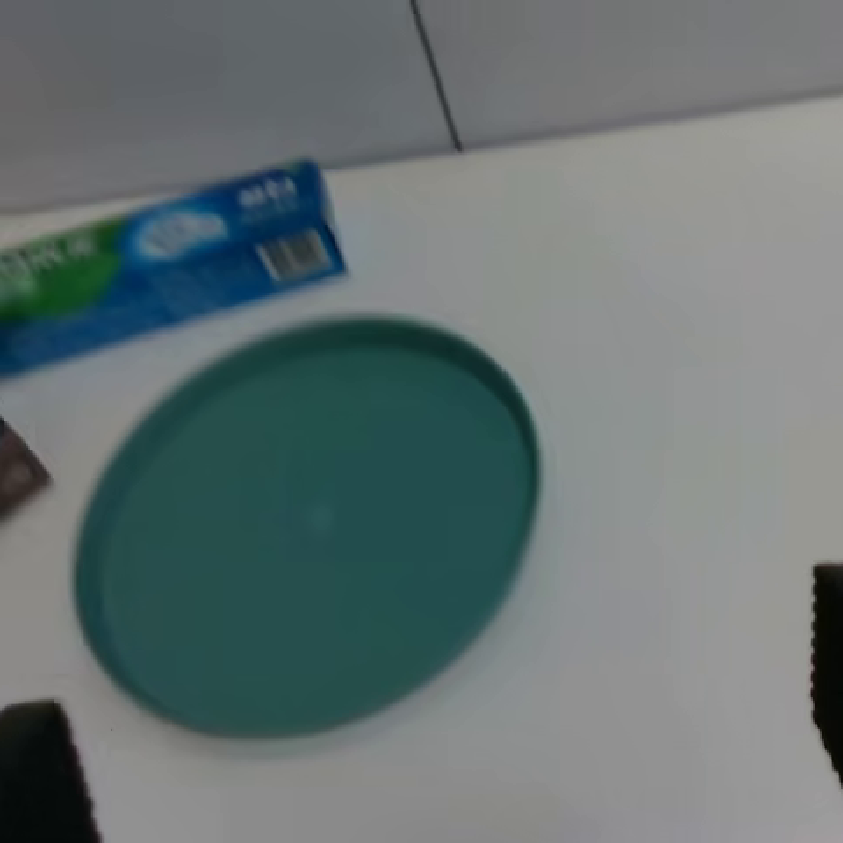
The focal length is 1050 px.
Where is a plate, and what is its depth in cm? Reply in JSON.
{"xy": [306, 518], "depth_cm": 46.4}
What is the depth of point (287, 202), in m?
0.57
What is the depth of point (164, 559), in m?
0.46
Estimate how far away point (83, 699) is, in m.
0.41
